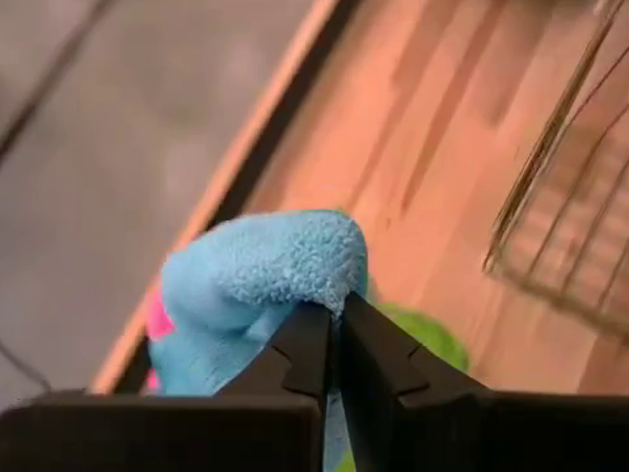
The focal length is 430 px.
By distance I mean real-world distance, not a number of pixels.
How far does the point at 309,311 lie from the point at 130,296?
1355 mm

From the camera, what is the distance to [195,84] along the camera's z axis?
1.486 metres

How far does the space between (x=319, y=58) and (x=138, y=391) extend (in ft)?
1.210

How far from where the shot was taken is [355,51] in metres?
0.446

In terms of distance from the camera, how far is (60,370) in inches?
49.73

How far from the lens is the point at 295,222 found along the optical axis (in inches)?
4.30

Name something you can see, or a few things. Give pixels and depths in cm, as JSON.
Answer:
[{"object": "blue towel", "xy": [305, 281], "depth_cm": 9.7}]

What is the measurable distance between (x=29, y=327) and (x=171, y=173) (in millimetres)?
672

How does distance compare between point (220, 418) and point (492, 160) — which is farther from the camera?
point (492, 160)

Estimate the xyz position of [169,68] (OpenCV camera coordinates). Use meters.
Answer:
(-0.527, -0.607, 1.517)

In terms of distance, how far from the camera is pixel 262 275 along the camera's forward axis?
10.1 cm

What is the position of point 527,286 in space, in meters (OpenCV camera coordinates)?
(0.179, 0.043, 0.365)

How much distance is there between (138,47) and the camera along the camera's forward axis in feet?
5.120

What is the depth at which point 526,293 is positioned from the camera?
364 mm

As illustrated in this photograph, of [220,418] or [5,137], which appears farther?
[5,137]

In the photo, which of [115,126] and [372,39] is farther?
[115,126]

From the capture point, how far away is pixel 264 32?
4.951 ft

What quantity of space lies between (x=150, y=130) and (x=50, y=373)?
0.852m
